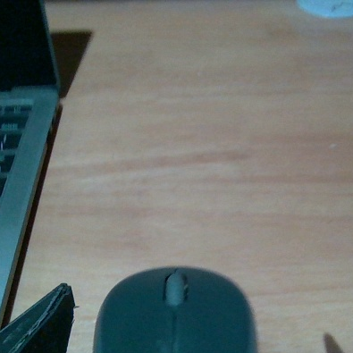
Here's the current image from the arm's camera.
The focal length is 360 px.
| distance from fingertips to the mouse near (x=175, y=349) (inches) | 0.8 |
